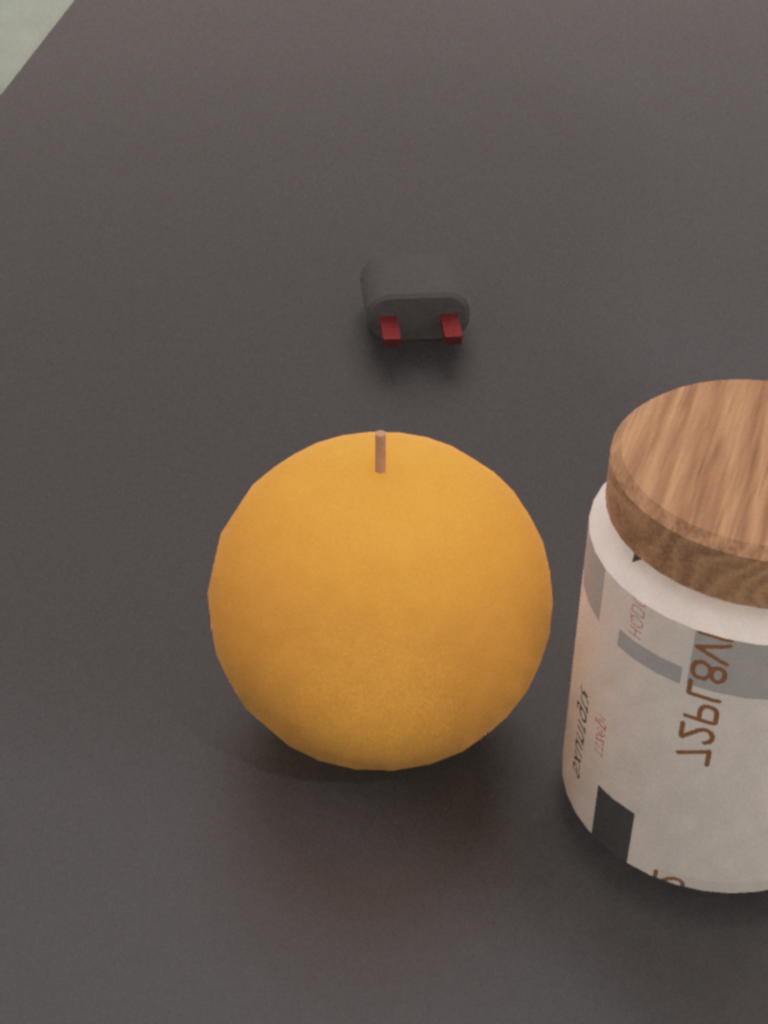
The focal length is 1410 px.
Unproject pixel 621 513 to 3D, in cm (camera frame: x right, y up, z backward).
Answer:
(4.8, 0.0, -28.3)

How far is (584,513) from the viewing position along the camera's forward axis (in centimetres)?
43.6

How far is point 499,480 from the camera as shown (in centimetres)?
33.9

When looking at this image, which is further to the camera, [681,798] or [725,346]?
[725,346]

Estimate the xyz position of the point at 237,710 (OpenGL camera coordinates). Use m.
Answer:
(-0.038, -0.052, -0.368)

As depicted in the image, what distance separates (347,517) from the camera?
31.1 centimetres

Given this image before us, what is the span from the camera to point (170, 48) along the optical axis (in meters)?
0.773

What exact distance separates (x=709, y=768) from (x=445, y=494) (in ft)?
0.270

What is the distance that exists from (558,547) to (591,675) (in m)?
0.119

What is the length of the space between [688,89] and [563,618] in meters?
0.424

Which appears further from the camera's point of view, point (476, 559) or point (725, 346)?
point (725, 346)

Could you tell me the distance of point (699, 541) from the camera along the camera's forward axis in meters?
0.266

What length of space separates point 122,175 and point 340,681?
396 mm

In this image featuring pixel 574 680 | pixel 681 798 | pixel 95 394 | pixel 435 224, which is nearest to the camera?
pixel 681 798

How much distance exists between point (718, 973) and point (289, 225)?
0.383 m

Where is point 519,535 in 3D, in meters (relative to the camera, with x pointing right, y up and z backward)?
(0.031, -0.005, -0.324)

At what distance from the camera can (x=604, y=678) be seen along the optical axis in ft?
0.988

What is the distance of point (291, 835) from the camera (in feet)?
1.099

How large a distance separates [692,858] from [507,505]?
0.291 ft

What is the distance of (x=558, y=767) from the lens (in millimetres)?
352

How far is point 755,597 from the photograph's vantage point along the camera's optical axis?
267mm

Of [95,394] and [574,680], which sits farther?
[95,394]

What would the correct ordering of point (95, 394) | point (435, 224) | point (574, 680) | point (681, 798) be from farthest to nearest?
point (435, 224)
point (95, 394)
point (574, 680)
point (681, 798)
